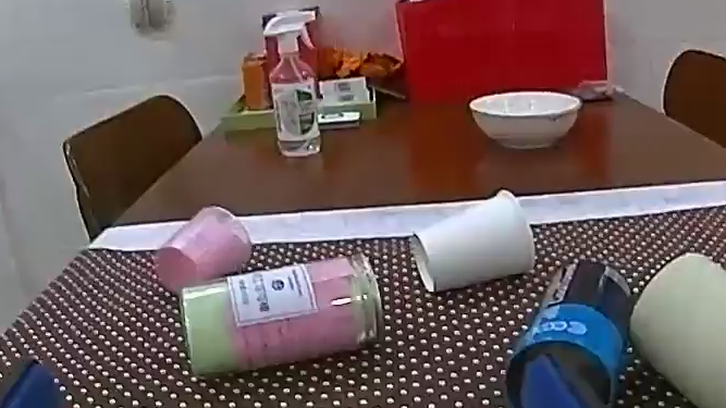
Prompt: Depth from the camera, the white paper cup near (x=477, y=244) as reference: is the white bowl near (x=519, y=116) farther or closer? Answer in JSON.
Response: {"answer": "farther"}

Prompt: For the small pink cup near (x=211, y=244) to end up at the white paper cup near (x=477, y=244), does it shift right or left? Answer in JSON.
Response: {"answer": "right"}

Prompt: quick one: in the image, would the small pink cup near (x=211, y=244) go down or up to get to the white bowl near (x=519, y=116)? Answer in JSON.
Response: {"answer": "up"}

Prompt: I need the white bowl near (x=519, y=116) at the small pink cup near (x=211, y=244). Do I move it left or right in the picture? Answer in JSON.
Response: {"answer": "left"}

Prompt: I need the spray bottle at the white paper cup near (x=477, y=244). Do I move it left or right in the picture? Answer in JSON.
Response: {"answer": "right"}

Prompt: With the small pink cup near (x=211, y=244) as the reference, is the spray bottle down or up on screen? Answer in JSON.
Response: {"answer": "up"}

